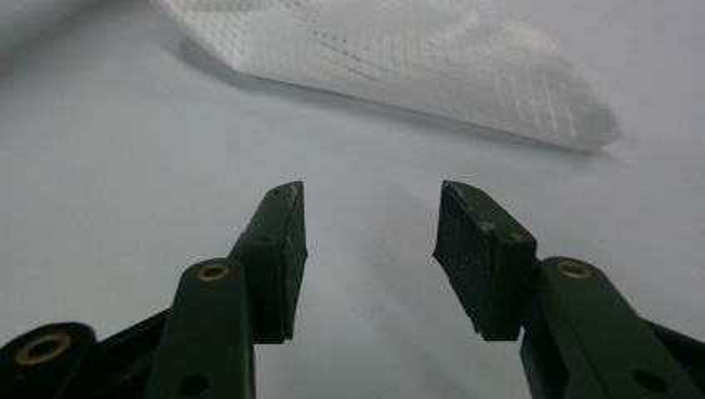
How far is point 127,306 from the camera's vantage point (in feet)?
0.548

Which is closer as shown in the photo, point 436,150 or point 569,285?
point 569,285

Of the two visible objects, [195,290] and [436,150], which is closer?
[195,290]

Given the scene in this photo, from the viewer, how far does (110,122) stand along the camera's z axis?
9.12 inches

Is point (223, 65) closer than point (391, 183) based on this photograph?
No

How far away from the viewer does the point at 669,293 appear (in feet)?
0.430

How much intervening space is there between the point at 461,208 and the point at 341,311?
0.082 m

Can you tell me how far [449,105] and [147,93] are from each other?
195 mm

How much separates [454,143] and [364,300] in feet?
0.285

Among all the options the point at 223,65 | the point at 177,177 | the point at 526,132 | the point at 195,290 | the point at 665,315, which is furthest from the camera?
the point at 223,65

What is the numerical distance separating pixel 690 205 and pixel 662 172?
0.017 m

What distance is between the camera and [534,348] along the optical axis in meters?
0.068

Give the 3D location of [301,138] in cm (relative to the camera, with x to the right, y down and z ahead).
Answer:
(-2.7, -3.3, 19.6)

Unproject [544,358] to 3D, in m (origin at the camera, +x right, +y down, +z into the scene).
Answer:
(0.035, 0.029, 0.065)

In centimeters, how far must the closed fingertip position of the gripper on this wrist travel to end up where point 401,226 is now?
5.2

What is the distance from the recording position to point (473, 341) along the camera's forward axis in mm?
135

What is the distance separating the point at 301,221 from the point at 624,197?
139 millimetres

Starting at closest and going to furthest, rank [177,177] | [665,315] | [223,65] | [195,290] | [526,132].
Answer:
[195,290], [665,315], [526,132], [177,177], [223,65]

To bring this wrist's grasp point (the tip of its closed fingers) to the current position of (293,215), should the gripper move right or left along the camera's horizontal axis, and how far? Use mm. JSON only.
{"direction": "left", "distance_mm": 23}

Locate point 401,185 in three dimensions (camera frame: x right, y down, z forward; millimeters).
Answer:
(24, -6, 172)

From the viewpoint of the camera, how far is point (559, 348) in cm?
5.8

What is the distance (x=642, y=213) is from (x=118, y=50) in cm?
34.0

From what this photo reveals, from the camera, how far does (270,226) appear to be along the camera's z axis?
77mm

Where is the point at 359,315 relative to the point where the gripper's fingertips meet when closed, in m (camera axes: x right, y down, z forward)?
(-0.006, 0.041, 0.035)

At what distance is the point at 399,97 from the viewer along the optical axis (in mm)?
190

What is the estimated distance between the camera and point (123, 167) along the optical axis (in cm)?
21.0

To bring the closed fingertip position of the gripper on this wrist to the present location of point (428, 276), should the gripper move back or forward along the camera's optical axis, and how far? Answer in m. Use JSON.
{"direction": "forward", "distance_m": 0.037}
